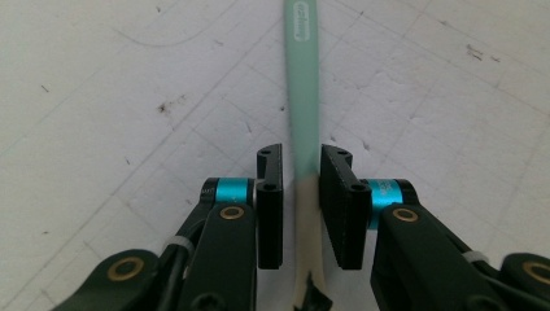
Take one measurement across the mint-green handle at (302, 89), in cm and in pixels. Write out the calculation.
True size ≈ 1.3 cm
Edges: (288, 90), (317, 89)
Size in pixels = √((317 - 288)² + (90 - 89)²) = 29 px
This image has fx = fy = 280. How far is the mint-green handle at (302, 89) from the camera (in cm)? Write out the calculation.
Distance = focal length · true size / size in pixels = 280 · 1.3 / 29 = 12.6 cm
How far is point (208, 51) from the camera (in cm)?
13.5
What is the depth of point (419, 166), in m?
0.115
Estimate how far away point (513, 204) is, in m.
0.110
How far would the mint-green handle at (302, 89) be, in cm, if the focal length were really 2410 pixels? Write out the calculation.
Distance = focal length · true size / size in pixels = 2410 · 1.3 / 29 = 108.0 cm
